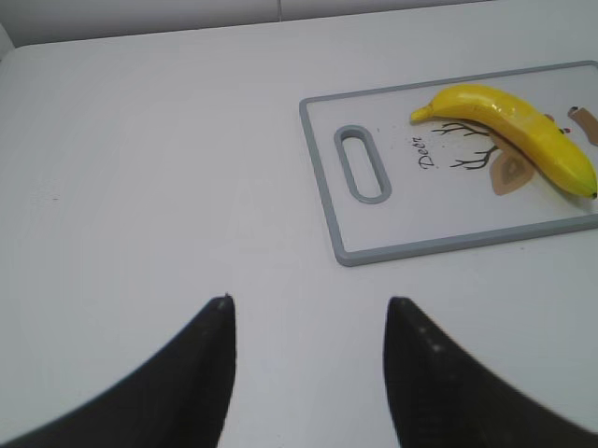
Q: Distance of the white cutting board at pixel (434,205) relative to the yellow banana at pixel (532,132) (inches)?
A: Around 5 inches.
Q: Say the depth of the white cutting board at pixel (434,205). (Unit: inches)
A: That's 17 inches.
